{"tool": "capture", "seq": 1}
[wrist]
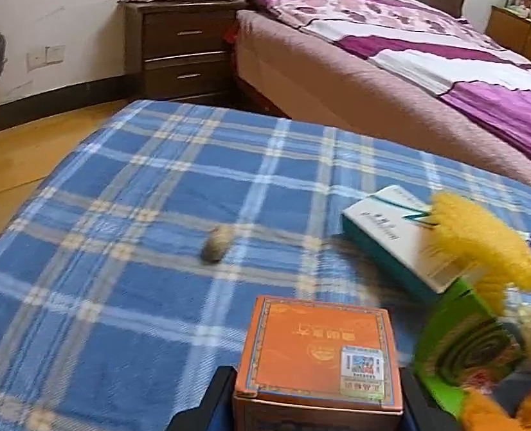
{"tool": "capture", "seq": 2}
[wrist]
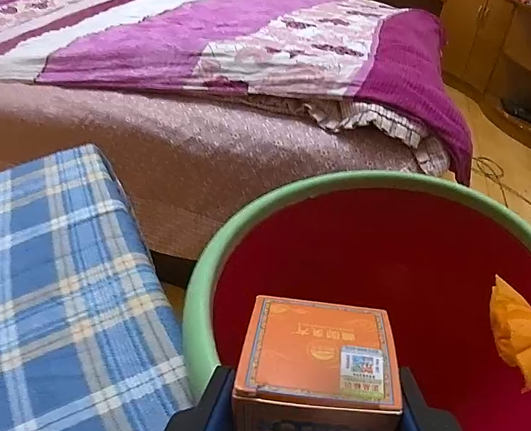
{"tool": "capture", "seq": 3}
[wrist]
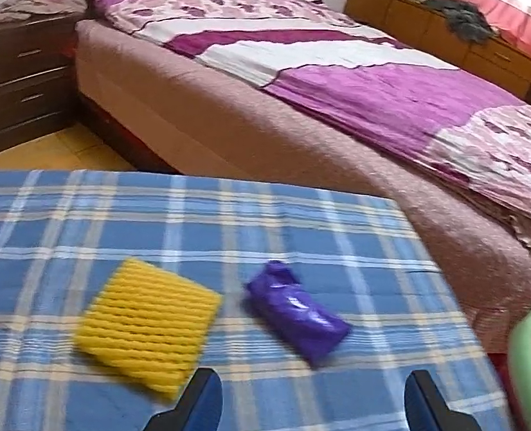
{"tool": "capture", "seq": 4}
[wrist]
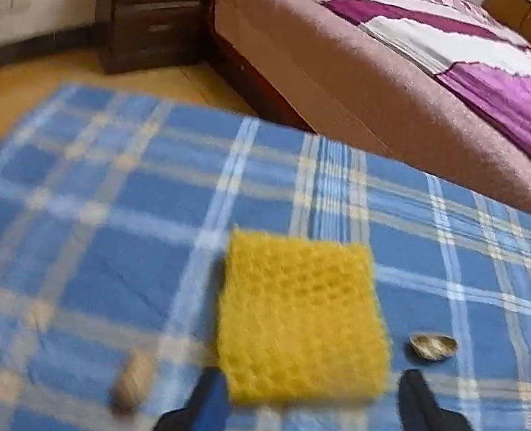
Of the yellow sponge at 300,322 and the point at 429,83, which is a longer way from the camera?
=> the point at 429,83
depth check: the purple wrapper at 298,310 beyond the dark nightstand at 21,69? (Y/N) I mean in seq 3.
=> N
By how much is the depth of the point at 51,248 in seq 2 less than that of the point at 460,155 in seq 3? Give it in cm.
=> 47.2 centimetres
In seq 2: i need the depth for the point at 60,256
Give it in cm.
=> roughly 24.3 centimetres
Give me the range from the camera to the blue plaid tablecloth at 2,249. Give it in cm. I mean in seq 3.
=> roughly 26.9 centimetres
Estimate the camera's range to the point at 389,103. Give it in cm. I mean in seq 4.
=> roughly 83.7 centimetres
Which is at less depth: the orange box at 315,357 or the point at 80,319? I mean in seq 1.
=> the orange box at 315,357
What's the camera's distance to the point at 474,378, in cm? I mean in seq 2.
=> roughly 27.4 centimetres
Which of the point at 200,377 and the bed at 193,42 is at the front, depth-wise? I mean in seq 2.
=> the point at 200,377
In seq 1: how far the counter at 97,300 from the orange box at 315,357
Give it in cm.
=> roughly 14.6 centimetres
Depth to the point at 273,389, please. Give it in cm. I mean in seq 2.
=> roughly 9.1 centimetres
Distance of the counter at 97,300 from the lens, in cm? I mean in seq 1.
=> roughly 20.2 centimetres
